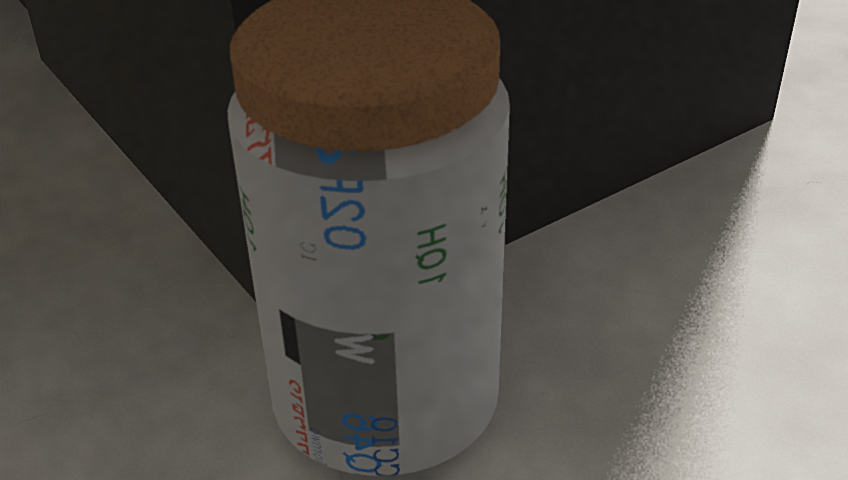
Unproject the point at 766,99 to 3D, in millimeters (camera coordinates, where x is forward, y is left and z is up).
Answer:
(456, -152, 62)

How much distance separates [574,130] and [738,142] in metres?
0.104

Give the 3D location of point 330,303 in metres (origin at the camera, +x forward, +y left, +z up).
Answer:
(0.263, 0.024, -0.016)

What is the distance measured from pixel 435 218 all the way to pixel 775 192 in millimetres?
223

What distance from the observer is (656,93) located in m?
0.406

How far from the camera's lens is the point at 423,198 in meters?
0.245

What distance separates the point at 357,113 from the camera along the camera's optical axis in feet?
0.757

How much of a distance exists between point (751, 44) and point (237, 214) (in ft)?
0.742

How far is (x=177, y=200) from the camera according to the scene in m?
0.406

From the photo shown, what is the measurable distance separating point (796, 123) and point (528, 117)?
0.162 m

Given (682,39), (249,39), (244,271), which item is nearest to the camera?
(249,39)

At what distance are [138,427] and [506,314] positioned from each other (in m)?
0.131

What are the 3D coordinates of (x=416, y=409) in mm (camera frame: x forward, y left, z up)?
(288, 2, -47)

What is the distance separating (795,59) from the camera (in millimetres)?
512

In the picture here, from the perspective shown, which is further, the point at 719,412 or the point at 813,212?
the point at 813,212

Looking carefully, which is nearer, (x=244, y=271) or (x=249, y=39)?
(x=249, y=39)

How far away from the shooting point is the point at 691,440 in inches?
12.56

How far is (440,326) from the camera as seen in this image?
27.3cm

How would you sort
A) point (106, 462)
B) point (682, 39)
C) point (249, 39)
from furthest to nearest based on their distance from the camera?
point (682, 39) > point (106, 462) > point (249, 39)

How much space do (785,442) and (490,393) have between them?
3.67 inches

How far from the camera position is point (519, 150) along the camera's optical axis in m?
0.375

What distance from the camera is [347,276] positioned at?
0.257 m
